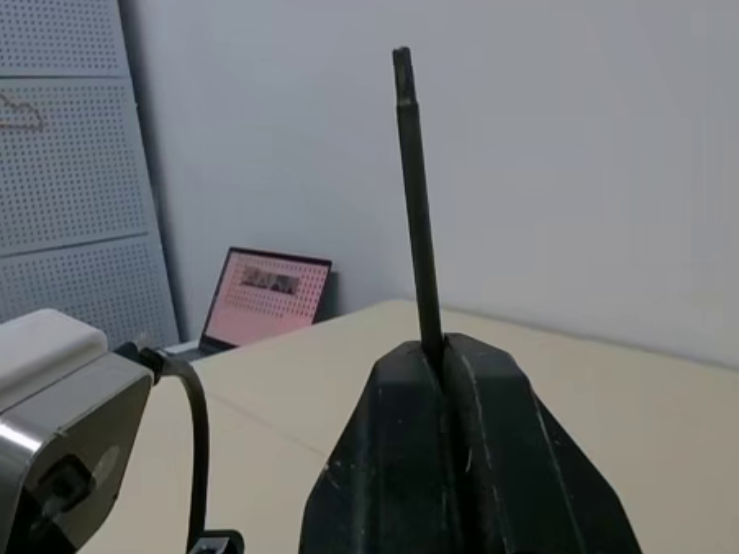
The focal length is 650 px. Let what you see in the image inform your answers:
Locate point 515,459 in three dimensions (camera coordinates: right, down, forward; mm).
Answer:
(15, 19, 65)

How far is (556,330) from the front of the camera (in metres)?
0.772

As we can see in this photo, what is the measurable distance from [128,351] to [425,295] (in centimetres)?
8.3

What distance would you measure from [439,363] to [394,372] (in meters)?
0.015

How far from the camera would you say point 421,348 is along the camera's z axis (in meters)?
0.095

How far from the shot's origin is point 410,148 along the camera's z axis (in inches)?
4.13

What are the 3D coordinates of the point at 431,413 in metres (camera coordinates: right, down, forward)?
(0.007, 0.015, 0.071)

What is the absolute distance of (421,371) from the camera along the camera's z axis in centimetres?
8.1

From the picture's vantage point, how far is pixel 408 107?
0.345ft

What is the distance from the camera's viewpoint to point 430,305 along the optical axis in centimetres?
10.2

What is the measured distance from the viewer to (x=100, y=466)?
0.130m

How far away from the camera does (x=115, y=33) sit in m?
1.306

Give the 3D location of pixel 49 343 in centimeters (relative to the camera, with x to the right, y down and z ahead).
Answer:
(-6.3, 1.3, 12.5)

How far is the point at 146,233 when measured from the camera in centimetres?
139.2
